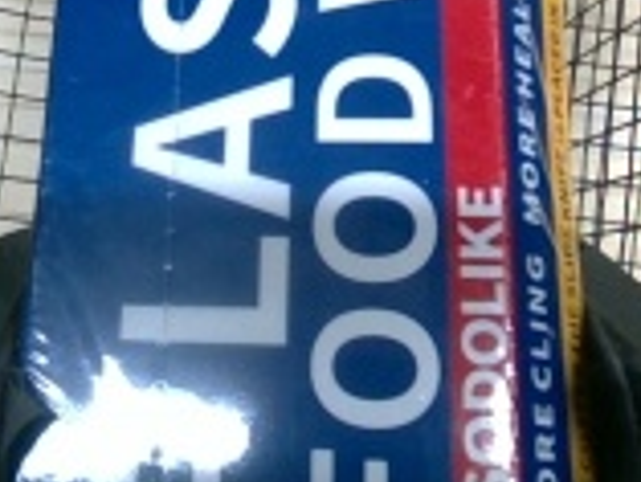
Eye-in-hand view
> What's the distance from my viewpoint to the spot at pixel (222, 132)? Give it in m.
I'd estimate 0.082 metres.
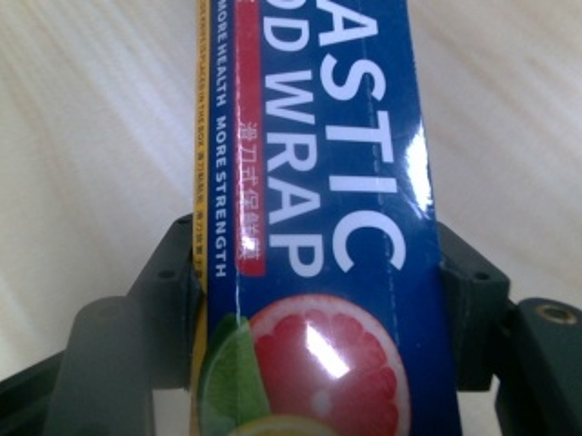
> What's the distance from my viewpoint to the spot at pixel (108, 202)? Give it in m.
I'd estimate 0.129 metres.
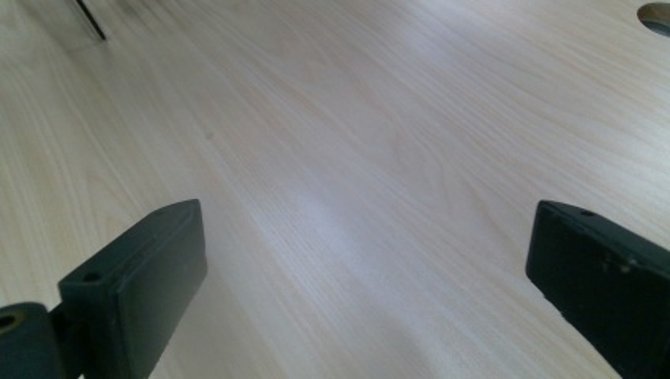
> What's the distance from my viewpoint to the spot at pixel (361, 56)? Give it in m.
I'd estimate 0.279 metres.
